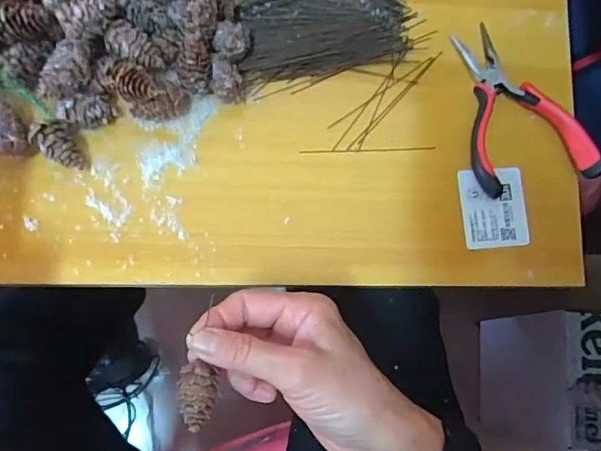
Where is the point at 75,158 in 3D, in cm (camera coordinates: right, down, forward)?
(-14.7, -4.1, 32.7)

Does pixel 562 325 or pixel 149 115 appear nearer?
pixel 149 115

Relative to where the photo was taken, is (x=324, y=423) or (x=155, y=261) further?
(x=155, y=261)

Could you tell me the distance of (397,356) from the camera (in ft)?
1.188

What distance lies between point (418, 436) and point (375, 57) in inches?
10.47

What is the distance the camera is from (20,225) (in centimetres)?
32.4

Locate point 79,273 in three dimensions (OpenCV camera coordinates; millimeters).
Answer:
(-147, 34, 320)

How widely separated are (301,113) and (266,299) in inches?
6.09

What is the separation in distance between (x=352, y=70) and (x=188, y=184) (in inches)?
5.80

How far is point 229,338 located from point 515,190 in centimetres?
25.1

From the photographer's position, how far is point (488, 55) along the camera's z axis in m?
0.390

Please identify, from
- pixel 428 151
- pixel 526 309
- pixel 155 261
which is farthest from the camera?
pixel 526 309

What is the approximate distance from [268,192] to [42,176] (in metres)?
0.152

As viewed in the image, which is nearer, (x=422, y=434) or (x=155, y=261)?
(x=422, y=434)

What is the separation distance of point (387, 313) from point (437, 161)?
0.387 feet

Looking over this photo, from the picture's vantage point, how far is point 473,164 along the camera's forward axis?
36.6 cm

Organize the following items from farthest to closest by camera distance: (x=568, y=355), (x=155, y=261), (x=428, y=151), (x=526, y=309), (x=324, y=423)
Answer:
(x=526, y=309)
(x=568, y=355)
(x=428, y=151)
(x=155, y=261)
(x=324, y=423)

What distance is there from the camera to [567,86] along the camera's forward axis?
397 mm

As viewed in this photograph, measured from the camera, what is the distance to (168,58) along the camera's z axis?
1.131 feet

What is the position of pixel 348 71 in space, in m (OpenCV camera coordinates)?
(0.035, -0.109, 0.378)

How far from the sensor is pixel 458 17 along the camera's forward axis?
400mm

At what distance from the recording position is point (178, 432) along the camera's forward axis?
0.761 metres

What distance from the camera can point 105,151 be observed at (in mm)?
344
